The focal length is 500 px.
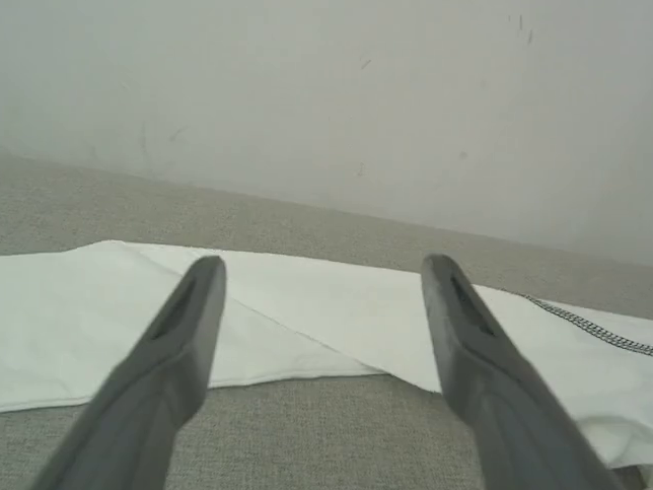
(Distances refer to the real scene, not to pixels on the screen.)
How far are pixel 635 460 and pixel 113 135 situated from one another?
58.8 centimetres

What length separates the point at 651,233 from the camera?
742mm

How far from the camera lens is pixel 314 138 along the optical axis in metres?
0.622

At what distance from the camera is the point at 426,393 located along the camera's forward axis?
28.8cm

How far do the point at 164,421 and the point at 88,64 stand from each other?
1.902ft

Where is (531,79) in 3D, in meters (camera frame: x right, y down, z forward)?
(0.249, -0.201, 0.596)

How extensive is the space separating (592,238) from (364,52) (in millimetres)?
444

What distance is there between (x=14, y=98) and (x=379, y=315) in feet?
1.657

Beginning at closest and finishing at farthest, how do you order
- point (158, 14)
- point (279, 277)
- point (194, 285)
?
point (194, 285)
point (279, 277)
point (158, 14)

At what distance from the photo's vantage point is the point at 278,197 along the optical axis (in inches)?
26.10

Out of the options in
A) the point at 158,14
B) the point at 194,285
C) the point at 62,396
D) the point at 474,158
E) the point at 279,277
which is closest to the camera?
the point at 194,285

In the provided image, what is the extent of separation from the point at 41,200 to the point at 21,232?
0.052 m

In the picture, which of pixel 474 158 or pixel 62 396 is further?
pixel 474 158

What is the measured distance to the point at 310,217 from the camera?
1.507ft

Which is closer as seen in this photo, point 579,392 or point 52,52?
point 579,392

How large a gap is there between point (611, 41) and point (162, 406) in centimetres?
67.3

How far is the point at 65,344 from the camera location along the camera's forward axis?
26.2 cm

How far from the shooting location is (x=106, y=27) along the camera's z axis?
1.752 ft

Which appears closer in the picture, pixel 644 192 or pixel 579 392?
pixel 579 392

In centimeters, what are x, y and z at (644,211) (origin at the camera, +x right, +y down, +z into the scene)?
(46.1, -4.8, 71.9)

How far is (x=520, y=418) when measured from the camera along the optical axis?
0.229 ft

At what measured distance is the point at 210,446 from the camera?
23.4 centimetres

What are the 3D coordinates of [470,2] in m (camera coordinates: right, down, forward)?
(0.161, -0.272, 0.541)
